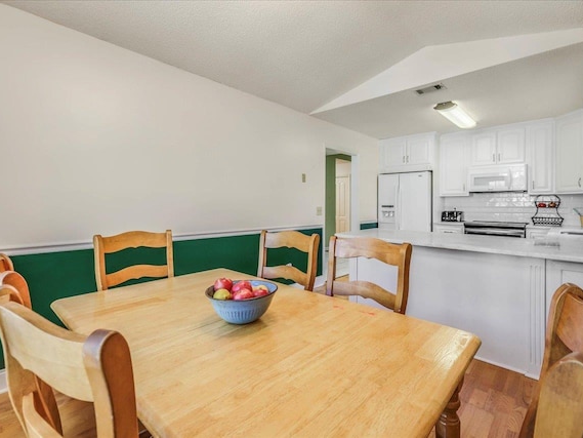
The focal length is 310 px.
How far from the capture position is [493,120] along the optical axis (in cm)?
419

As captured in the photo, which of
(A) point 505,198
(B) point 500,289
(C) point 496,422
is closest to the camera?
(C) point 496,422

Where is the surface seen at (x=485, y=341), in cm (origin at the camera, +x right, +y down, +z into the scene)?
(136, 86, 218)

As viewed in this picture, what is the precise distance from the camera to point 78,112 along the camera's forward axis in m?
2.24

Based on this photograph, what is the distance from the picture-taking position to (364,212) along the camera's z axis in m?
5.18

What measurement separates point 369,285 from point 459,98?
9.60 ft

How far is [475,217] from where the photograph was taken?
4.89m

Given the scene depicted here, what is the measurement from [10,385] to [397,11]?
112 inches

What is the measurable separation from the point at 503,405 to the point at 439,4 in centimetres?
262

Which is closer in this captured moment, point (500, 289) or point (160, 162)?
point (500, 289)

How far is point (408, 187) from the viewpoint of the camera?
16.6 feet

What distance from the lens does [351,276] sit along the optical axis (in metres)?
2.84

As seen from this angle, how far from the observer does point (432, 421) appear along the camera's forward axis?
59 cm

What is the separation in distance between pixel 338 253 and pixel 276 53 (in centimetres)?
206

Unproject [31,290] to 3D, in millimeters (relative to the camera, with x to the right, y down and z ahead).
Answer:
(-1711, 471, 2068)

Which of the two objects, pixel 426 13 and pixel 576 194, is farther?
pixel 576 194

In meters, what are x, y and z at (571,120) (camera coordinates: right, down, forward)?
(3.49, -1.23, 3.86)

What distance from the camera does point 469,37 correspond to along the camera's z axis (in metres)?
2.58

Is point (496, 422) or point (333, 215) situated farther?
point (333, 215)

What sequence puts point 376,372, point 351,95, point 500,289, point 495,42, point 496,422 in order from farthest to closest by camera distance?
point 351,95
point 495,42
point 500,289
point 496,422
point 376,372

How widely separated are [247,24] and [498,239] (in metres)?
2.56

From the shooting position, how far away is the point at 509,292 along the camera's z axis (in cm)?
205

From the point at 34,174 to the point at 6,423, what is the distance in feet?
4.74
